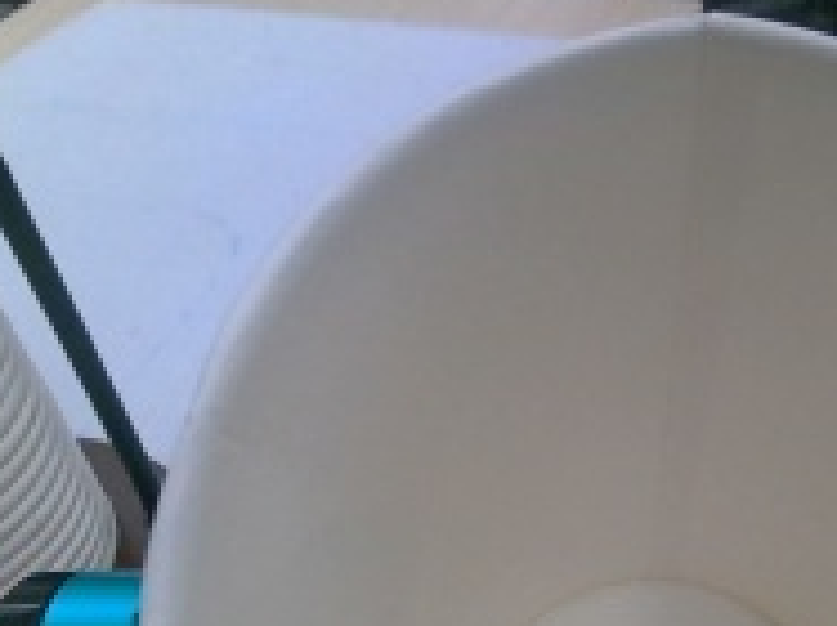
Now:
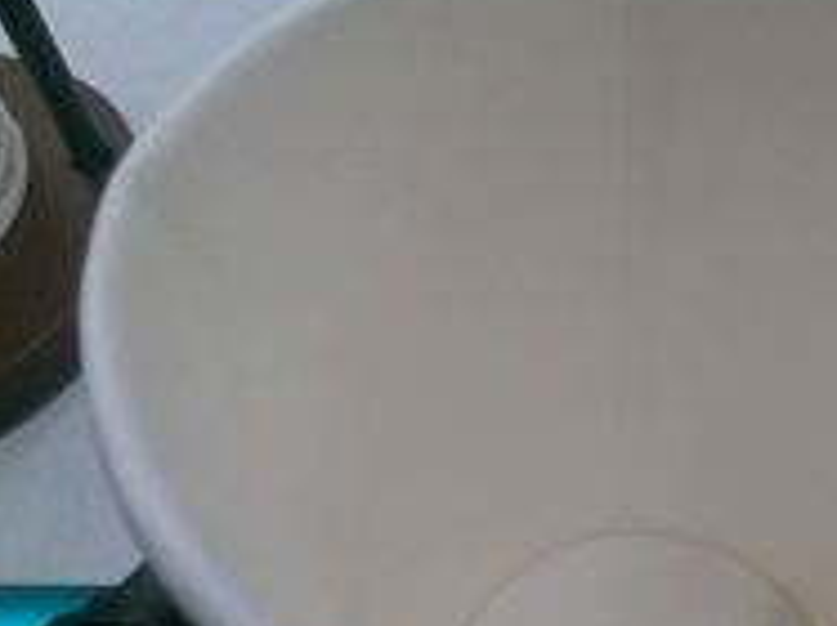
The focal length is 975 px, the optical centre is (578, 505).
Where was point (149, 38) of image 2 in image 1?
[183, 407]
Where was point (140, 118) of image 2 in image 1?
[183, 473]
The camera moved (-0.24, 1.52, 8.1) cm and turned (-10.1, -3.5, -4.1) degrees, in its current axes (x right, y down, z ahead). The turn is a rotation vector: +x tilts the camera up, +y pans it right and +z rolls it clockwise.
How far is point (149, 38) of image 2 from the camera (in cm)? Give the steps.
Match in image 1: (183, 407)
Lens distortion: small
Corrected for the turn = (183, 407) rotated by (10.1, 3.5, 4.1) degrees = (252, 206)
Parallax in y = 206 - 38 = 168 px
Pixels from centre = 206 - 505 = -299 px
Depth = (focal length · move down - pixels from centre · move ahead) / parallax = (975 · 1.52 - (-299) · 8.1) / 168 = (1482 - (-2421.9)) / 168 = 3903.9 / 168 = 23.2 cm
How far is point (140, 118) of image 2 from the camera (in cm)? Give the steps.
Match in image 1: (183, 473)
Lens distortion: small
Corrected for the turn = (183, 473) rotated by (10.1, 3.5, 4.1) degrees = (252, 275)
Parallax in y = 275 - 118 = 157 px
Pixels from centre = 275 - 505 = -230 px
Depth = (focal length · move down - pixels from centre · move ahead) / parallax = (975 · 1.52 - (-230) · 8.1) / 157 = (1482 - (-1863)) / 157 = 3345 / 157 = 21.3 cm
